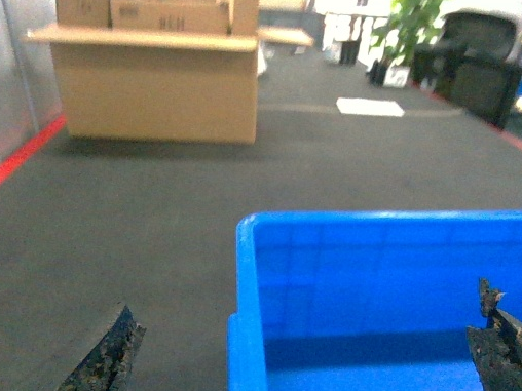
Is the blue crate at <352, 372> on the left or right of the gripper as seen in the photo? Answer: Right
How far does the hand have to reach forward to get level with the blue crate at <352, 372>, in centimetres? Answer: About 22.5 centimetres
